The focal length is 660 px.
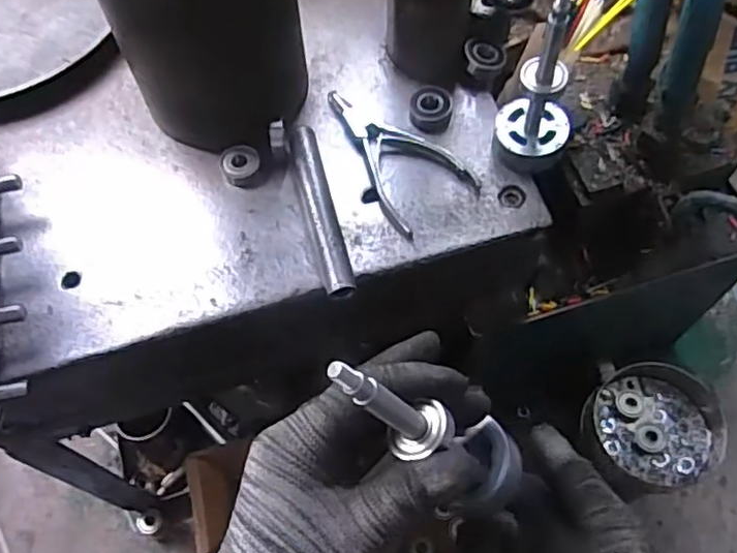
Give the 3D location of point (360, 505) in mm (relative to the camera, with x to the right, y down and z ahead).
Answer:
(-4, 98, 273)

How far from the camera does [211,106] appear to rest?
1.536 ft

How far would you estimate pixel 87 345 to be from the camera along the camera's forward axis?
44.5 centimetres

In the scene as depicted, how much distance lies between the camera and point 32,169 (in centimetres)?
52.1

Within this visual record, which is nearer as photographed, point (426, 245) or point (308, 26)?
point (426, 245)

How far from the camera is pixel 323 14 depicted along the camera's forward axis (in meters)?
0.590

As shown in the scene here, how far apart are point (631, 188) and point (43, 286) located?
0.499 m

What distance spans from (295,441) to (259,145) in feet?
0.928

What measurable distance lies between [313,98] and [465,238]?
177 millimetres

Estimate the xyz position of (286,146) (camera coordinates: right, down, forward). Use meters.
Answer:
(-0.062, -0.097, 0.504)

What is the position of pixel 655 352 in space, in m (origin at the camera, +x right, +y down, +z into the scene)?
(0.359, 0.097, 0.828)

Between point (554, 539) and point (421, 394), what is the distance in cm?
12.1

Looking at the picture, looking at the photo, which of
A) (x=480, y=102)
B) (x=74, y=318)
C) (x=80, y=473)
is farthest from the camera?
(x=80, y=473)

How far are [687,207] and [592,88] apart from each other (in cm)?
16.6

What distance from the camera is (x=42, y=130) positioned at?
53.7 centimetres

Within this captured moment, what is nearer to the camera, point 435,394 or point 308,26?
point 435,394

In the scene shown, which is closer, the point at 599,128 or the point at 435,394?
the point at 435,394

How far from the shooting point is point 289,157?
0.503 meters

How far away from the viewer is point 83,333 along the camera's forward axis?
45.1 cm

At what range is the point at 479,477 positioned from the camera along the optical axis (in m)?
0.323

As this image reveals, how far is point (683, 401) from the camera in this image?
68.7 cm

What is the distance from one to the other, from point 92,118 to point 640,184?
475 mm

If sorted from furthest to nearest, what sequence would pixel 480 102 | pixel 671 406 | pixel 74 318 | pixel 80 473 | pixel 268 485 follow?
pixel 671 406 > pixel 80 473 > pixel 480 102 > pixel 74 318 > pixel 268 485
